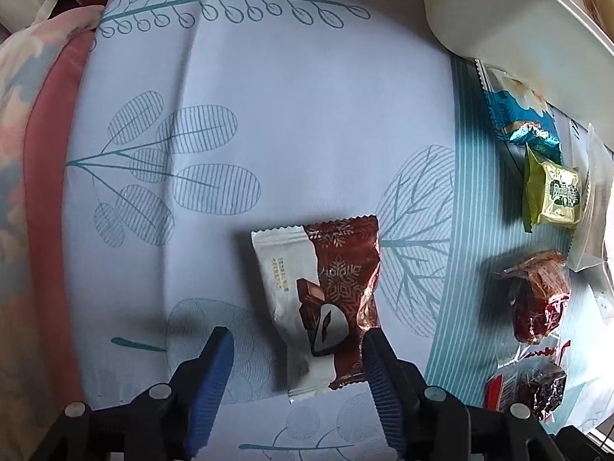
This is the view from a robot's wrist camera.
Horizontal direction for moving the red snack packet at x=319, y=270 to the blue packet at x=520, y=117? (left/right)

right

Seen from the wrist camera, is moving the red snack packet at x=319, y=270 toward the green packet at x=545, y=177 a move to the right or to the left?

right

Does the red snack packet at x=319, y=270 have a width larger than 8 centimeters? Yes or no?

No

